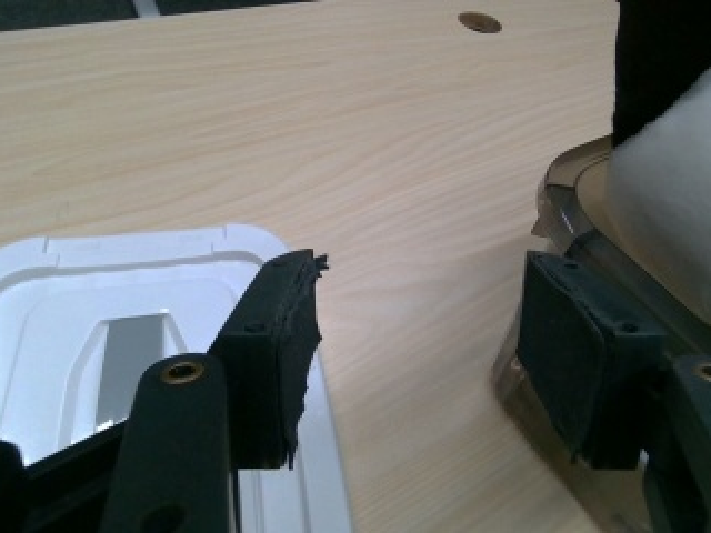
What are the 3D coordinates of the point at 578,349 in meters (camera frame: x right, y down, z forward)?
(0.037, 0.014, 0.077)

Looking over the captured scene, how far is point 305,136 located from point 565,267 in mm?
300

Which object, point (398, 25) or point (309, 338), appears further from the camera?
point (398, 25)

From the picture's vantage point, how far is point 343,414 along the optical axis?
0.774 ft

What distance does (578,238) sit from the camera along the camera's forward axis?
0.145m

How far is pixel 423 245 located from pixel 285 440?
240mm

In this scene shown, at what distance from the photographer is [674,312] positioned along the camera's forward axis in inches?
4.72

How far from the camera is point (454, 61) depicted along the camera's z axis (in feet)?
1.533

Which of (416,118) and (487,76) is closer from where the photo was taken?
(416,118)

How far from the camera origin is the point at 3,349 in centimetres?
23.3

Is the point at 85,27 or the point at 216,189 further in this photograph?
the point at 85,27

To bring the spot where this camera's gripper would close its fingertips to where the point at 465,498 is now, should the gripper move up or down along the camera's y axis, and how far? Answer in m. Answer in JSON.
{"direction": "down", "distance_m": 0.099}

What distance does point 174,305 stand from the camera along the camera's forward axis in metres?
0.255

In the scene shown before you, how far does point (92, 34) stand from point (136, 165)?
0.177 m

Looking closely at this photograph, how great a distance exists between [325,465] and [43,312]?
15.9cm

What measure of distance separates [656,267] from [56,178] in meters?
0.329

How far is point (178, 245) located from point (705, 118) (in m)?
0.247

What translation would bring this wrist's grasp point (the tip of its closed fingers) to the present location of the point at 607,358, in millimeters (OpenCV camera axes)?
(22, 6, -43)

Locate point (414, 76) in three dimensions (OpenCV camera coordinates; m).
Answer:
(0.054, -0.174, 0.438)

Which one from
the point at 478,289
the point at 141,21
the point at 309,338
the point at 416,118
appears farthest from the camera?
the point at 141,21

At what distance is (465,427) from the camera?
0.238 meters

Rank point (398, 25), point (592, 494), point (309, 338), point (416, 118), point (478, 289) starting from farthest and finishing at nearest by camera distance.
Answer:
point (398, 25), point (416, 118), point (478, 289), point (592, 494), point (309, 338)

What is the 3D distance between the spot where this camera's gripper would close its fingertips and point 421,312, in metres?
0.168

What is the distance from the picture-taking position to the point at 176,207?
12.05 inches

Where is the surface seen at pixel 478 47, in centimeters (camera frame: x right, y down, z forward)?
(12.8, -22.6, 49.1)

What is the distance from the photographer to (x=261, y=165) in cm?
33.9

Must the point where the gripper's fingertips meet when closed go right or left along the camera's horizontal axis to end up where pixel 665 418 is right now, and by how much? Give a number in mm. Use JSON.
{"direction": "right", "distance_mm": 29}
